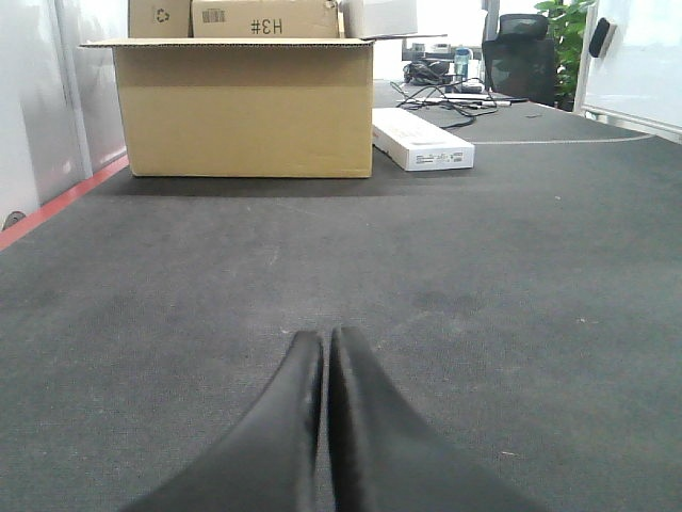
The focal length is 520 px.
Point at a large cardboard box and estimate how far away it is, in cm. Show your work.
Position in the image: (214, 107)
Opposite edges: (120, 107), (371, 107)
Span in the image = 371 − 120 = 251 px
Actual span ≈ 44.0 cm
Depth = focal length × actual span / span in the image = 520 × 44.0 / 251 = 91.2 cm
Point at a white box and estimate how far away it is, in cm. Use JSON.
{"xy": [368, 18], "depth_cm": 81.9}
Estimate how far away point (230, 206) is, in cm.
82.8
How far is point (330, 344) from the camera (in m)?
0.11
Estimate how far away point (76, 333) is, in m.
0.47
